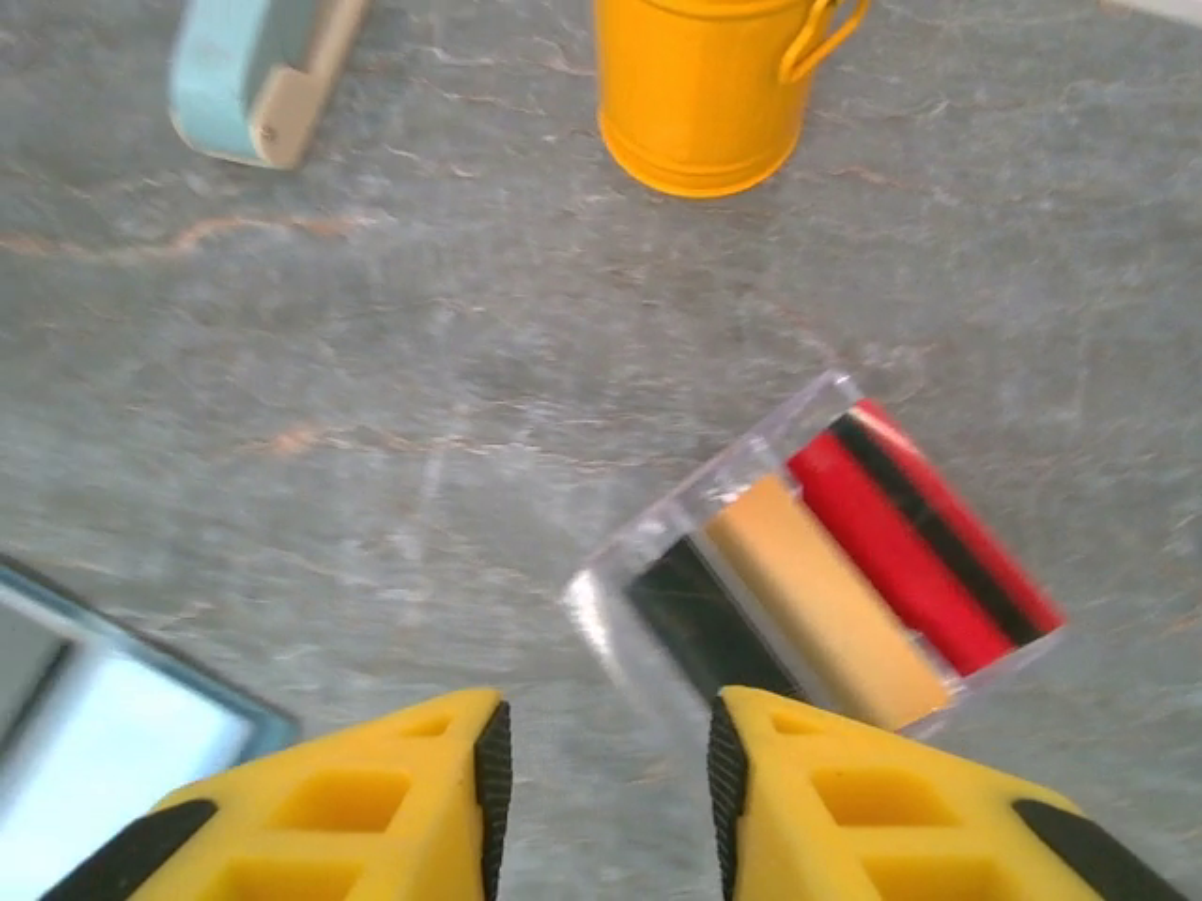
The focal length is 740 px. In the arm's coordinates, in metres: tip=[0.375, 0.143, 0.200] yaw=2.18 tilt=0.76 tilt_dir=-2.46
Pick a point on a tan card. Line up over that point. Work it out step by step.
Tan card: at (827, 601)
Spot straight below the gripper: (641, 688)
Error right in the image ≈ 0.057 m
Error up in the image ≈ 0.026 m
Image right, in the arm's axes = (cos(yaw), sin(yaw)) = (cos(2.18), sin(2.18)) = (-0.572, 0.820)
Image up, in the arm's axes = (-sin(yaw), cos(yaw)) = (-0.820, -0.572)
Move = error right × image right + error up × image up = 0.057 × (-0.572, 0.820) + 0.026 × (-0.820, -0.572) = (-0.054, 0.032) m
New position = tip + move = (0.375, 0.143) + (-0.054, 0.032) = (0.321, 0.175) m
Distance to move = √((-0.054)² + 0.032²) = 0.063 m
Lined up before moving (within 0.02 m)? 0.063 ≥ 0.02, so no
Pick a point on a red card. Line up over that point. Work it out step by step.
Red card: at (921, 535)
Spot straight below the gripper: (641, 688)
Error right in the image ≈ 0.086 m
Error up in the image ≈ 0.045 m
Image right, in the arm's axes = (cos(yaw), sin(yaw)) = (cos(2.18), sin(2.18)) = (-0.572, 0.820)
Image up, in the arm's axes = (-sin(yaw), cos(yaw)) = (-0.820, -0.572)
Move = error right × image right + error up × image up = 0.086 × (-0.572, 0.820) + 0.045 × (-0.820, -0.572) = (-0.086, 0.045) m
New position = tip + move = (0.375, 0.143) + (-0.086, 0.045) = (0.289, 0.188) m
Distance to move = √((-0.086)² + 0.045²) = 0.097 m
Lined up before moving (within 0.02 m)? 0.097 ≥ 0.02, so no
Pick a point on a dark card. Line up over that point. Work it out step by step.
Dark card: at (705, 629)
Spot straight below the gripper: (641, 688)
Error right in the image ≈ 0.020 m
Error up in the image ≈ 0.019 m
Image right, in the arm's axes = (cos(yaw), sin(yaw)) = (cos(2.18), sin(2.18)) = (-0.572, 0.820)
Image up, in the arm's axes = (-sin(yaw), cos(yaw)) = (-0.820, -0.572)
Move = error right × image right + error up × image up = 0.020 × (-0.572, 0.820) + 0.019 × (-0.820, -0.572) = (-0.027, 0.006) m
New position = tip + move = (0.375, 0.143) + (-0.027, 0.006) = (0.348, 0.149) m
Distance to move = √((-0.027)² + 0.006²) = 0.028 m
Lined up before moving (within 0.02 m)? 0.028 ≥ 0.02, so no
